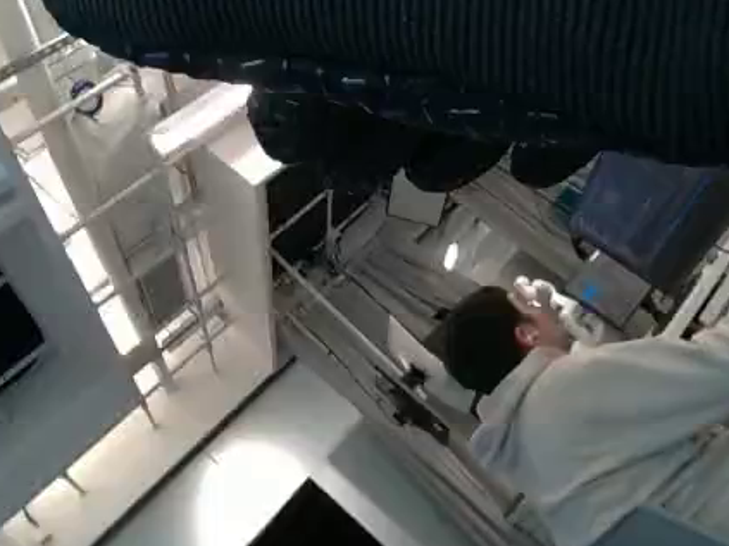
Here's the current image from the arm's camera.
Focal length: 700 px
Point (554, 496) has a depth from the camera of 110.9 centimeters.
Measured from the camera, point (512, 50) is 6.2 centimeters away.
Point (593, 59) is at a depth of 6.0 centimeters.
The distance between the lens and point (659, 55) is 5.7 centimeters.
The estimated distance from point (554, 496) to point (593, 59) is 114.9 centimeters.
